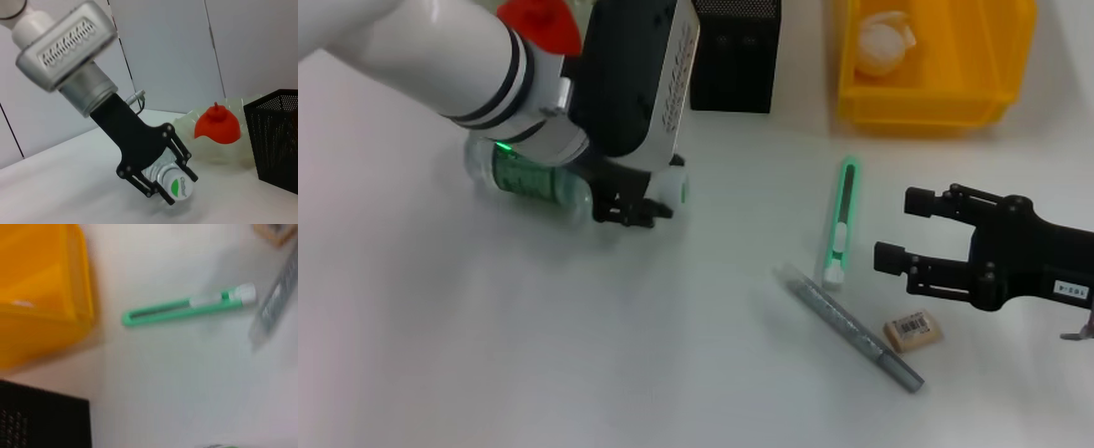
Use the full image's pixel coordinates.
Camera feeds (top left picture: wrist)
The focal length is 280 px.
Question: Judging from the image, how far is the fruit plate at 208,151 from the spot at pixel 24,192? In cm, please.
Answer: 38 cm

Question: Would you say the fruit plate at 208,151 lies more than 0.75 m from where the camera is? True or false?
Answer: false

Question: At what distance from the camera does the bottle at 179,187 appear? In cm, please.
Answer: 34 cm

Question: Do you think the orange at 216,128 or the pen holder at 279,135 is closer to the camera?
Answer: the pen holder

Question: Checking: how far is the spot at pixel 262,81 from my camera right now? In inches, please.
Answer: 22 in

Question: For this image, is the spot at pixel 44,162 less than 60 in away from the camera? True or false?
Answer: true

